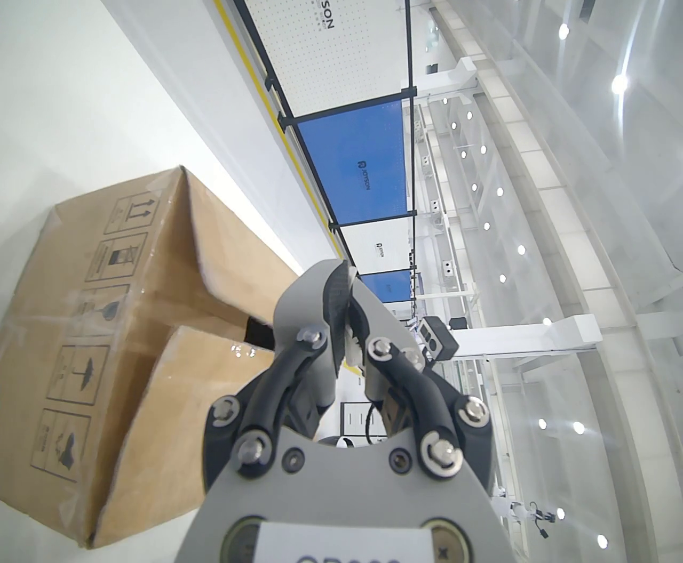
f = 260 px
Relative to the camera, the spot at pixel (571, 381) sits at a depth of 4.4 m.
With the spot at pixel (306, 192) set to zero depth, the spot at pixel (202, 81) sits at -1.4 m.
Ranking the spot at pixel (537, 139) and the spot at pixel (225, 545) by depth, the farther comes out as the spot at pixel (537, 139).
